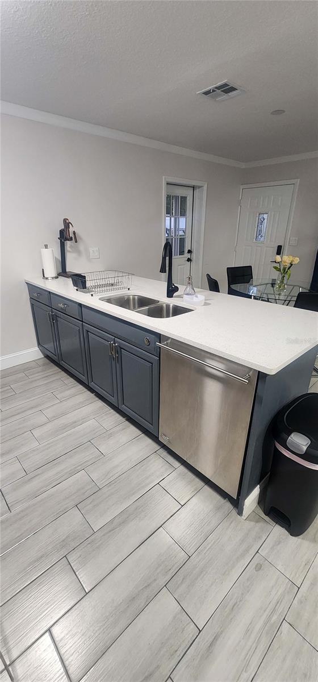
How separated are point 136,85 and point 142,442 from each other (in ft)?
8.53

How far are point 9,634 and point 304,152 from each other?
18.3ft

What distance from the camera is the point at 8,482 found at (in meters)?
1.75

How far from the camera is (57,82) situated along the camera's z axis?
2117 mm

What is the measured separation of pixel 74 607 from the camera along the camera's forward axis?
46.7 inches

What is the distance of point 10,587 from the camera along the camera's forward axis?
1.26 m

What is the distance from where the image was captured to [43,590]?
1.25 meters

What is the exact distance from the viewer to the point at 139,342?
5.97 ft

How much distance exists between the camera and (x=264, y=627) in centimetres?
113

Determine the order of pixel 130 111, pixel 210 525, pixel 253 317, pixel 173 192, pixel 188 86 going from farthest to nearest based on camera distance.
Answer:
1. pixel 173 192
2. pixel 130 111
3. pixel 188 86
4. pixel 253 317
5. pixel 210 525

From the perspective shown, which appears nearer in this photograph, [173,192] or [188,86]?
[188,86]

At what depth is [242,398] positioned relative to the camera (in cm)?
130

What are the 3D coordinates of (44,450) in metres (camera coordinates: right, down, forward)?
(-0.78, 0.75, 1.99)

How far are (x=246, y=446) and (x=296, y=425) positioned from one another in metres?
0.24

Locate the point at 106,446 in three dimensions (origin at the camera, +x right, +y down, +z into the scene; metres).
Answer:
(-0.36, 0.73, 2.02)

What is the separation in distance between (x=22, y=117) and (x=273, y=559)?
3.68 meters

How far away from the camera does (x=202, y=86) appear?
2.17 m

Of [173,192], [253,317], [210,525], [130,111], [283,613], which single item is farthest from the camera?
[173,192]

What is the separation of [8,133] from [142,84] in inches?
49.8

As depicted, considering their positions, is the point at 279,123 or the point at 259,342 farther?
the point at 279,123

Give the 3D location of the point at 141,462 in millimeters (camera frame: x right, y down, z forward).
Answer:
(-112, 785, 1888)

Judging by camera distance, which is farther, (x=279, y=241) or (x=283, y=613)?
(x=279, y=241)

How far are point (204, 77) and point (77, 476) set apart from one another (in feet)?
9.16
